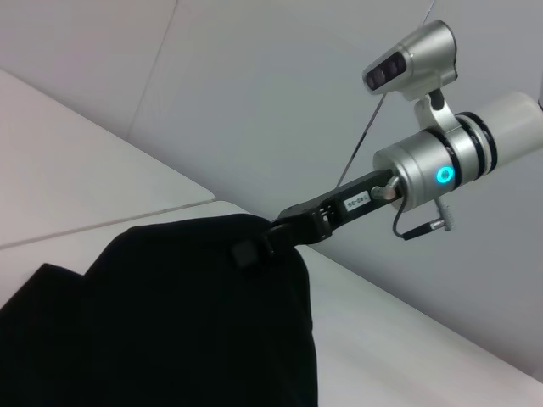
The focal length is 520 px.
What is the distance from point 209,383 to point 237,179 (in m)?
0.535

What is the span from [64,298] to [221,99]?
536mm

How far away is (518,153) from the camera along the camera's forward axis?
0.466 meters

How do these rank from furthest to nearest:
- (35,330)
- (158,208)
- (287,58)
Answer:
(287,58), (158,208), (35,330)

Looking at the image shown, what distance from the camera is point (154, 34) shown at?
2.898 feet

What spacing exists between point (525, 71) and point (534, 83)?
20 mm

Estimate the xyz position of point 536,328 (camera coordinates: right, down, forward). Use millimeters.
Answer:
(393, 177, 758)

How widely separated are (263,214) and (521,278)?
1.320ft

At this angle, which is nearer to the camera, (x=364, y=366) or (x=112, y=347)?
(x=112, y=347)

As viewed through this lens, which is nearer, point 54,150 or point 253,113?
point 54,150

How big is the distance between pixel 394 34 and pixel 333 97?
12.5 centimetres

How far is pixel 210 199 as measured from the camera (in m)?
0.828

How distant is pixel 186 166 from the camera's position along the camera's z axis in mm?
905

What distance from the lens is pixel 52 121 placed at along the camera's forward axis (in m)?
0.825

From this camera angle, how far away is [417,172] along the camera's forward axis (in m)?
0.452

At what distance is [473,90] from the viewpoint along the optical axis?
0.740 m

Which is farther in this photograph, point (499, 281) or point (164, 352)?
point (499, 281)

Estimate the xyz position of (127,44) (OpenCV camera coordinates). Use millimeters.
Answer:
(-238, -281, 901)

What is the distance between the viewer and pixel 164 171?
85.1 cm

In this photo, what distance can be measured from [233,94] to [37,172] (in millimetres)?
353

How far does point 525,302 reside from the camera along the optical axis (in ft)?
2.487

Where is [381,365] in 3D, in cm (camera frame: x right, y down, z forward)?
(12.6, 17.2, 56.6)

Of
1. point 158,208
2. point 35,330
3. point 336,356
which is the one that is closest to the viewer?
point 35,330
